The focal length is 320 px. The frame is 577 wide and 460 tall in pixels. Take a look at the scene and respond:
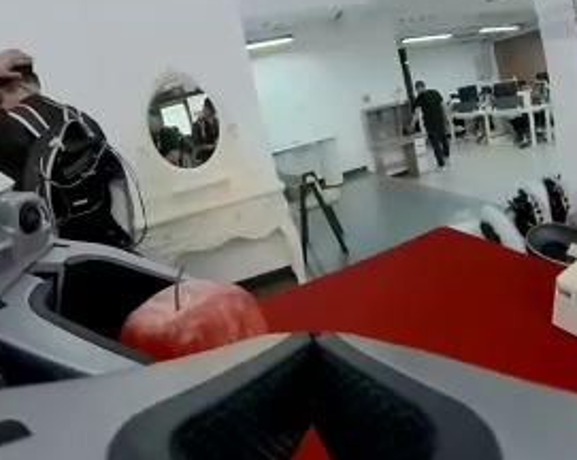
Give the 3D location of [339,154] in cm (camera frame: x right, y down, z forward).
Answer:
(81.1, -120.4, 498.9)

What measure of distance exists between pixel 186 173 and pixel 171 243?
510 millimetres

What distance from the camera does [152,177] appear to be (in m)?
2.033

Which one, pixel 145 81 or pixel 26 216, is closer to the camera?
pixel 26 216

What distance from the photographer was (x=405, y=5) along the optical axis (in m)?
3.935

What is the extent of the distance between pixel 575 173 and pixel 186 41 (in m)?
2.731

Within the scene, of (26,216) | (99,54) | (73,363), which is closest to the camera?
(73,363)

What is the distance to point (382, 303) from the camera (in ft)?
1.942

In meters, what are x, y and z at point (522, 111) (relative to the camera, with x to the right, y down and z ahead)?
(4.149, -2.004, 4.581)

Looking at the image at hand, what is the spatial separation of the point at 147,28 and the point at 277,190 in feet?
4.533

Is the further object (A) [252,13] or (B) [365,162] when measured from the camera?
(B) [365,162]

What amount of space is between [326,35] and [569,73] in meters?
3.899

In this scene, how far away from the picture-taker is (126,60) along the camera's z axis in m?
1.808

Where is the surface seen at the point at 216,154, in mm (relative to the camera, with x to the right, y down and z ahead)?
(-490, -497, 2098)

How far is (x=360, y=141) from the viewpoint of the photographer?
196.12 inches

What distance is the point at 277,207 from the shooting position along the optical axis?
1.838 m

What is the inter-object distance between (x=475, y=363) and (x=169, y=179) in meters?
2.031

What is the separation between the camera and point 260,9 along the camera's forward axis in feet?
10.258

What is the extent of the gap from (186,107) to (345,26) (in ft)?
12.450

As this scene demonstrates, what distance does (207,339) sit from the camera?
0.489ft

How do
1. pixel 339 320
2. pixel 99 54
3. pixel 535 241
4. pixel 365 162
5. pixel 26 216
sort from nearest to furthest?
1. pixel 26 216
2. pixel 339 320
3. pixel 535 241
4. pixel 99 54
5. pixel 365 162

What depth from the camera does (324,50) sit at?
14.771ft

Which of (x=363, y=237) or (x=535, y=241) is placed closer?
(x=535, y=241)
